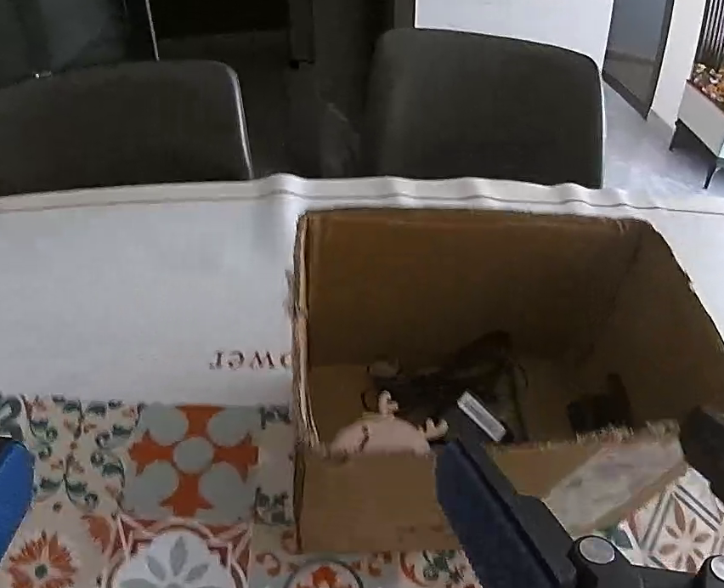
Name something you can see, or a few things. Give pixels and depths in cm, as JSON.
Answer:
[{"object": "patterned tabletop", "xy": [172, 579], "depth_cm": 27.6}]

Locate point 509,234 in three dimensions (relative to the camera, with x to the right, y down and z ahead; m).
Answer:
(0.091, -0.036, 0.310)

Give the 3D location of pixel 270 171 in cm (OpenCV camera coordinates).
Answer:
(-32.7, -45.4, 187.4)

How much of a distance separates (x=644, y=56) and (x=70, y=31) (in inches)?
146.25

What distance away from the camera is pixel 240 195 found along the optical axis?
22.26 inches

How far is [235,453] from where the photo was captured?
13.65 inches

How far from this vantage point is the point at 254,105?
7.471 ft

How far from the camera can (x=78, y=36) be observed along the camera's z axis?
48.71 inches

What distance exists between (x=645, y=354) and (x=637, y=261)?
0.202 ft

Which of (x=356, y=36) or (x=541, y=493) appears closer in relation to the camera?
(x=541, y=493)

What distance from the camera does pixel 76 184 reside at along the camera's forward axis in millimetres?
599

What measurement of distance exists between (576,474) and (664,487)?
10.5 centimetres

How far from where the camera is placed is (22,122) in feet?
1.840

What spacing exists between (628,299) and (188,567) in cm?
34.4

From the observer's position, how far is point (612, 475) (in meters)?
0.236

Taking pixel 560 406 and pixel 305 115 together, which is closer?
pixel 560 406

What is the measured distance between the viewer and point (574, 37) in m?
1.307

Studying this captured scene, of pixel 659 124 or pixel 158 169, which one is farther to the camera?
pixel 659 124
